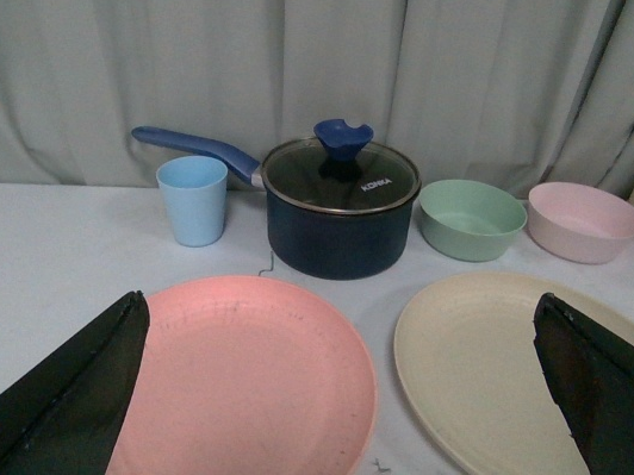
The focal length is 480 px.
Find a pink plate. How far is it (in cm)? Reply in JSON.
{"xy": [258, 376], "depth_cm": 39.1}
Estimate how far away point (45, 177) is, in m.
0.65
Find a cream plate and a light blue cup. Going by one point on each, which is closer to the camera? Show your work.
Cream plate: pixel (470, 370), depth ≈ 39.6 cm
Light blue cup: pixel (194, 218), depth ≈ 52.0 cm
Comparison: 39.6 < 52.0
Closer: cream plate
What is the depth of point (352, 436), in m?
0.33
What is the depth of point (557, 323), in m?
0.09
